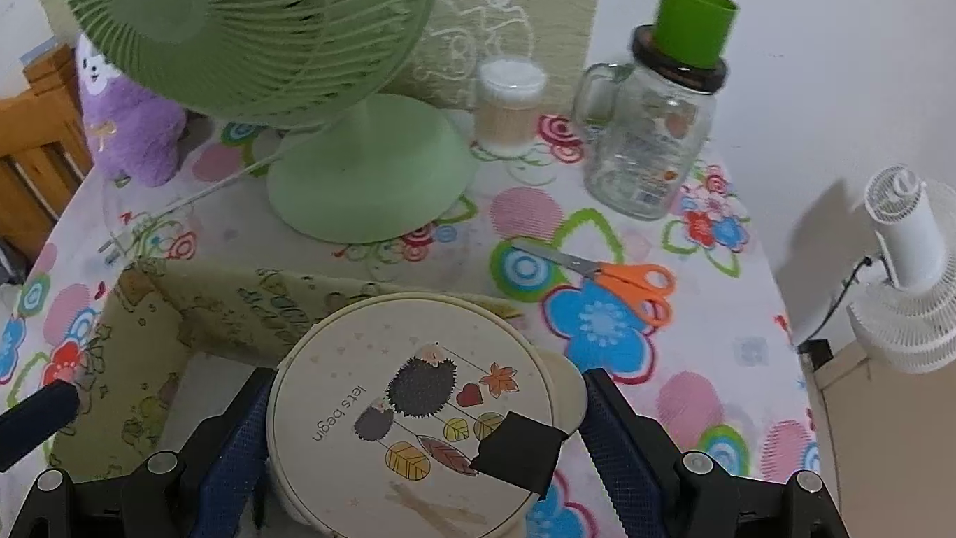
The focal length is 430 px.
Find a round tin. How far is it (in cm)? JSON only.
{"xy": [406, 425], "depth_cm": 9.8}
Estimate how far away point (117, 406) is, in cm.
16.7
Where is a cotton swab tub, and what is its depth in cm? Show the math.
Pixel: (508, 107)
Edges: (475, 99), (539, 113)
Apparent span = sqrt((539 - 475)^2 + (113 - 99)^2) = 66 px
Physical span: about 5.3 cm
Depth = focal length * physical span / apparent span = 430 * 5.3 / 66 = 34.5 cm
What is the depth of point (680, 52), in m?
0.213
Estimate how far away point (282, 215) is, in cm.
32.7
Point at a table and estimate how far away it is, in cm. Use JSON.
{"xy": [679, 397], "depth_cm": 23.6}
